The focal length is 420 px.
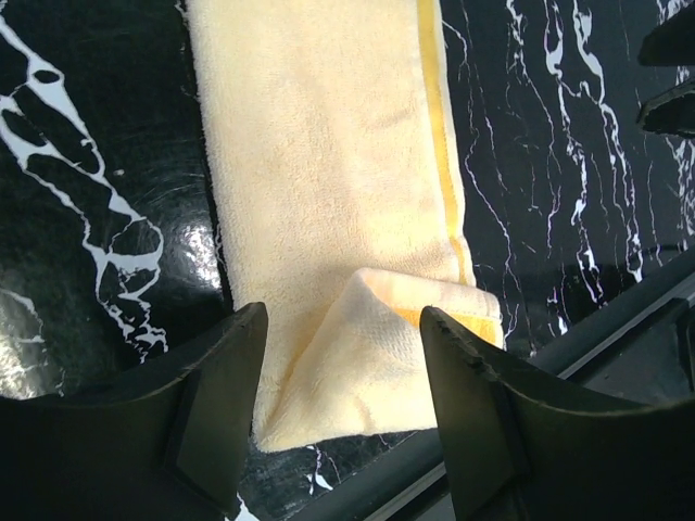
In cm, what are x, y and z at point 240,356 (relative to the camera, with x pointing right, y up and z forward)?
(-2.9, -2.5, 11.5)

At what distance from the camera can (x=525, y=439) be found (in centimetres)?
6.9

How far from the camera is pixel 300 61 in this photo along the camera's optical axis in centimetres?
18.3

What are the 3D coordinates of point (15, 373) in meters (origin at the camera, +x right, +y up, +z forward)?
(-0.112, -0.037, 0.140)

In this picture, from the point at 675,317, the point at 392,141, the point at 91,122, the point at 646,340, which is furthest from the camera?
the point at 675,317

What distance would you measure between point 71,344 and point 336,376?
0.097 m

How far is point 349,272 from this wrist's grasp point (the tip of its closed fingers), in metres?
0.046

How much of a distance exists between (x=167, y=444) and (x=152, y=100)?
13.7 cm

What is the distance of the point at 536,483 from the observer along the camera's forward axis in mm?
65

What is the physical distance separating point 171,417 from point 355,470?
6.34 inches

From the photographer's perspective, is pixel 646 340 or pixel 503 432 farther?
pixel 646 340

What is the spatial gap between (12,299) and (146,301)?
4.1 cm

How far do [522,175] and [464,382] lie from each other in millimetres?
202

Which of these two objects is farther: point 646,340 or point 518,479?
point 646,340

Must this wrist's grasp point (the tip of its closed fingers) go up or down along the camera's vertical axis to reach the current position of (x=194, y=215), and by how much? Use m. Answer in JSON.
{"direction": "up", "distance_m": 0.039}

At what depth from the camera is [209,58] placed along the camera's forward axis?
16.3 cm

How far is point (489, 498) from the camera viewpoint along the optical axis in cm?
8.5

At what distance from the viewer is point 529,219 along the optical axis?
270 millimetres

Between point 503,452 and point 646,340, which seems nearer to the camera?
point 503,452

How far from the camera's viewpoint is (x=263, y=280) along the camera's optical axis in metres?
0.172

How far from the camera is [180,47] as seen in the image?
0.165 meters

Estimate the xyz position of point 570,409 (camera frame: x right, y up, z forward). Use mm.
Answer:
(33, -22, 63)

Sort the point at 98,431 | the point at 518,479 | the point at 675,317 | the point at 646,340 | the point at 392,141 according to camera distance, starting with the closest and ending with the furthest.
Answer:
the point at 98,431
the point at 518,479
the point at 392,141
the point at 646,340
the point at 675,317

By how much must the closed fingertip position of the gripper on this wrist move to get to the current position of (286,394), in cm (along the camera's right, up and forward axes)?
(-2.4, -3.4, 2.4)

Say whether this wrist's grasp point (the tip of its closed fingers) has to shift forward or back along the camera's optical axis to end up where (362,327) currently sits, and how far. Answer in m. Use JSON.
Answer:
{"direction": "forward", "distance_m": 0.020}

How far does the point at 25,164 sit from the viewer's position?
141mm

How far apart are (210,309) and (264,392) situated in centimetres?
4.0
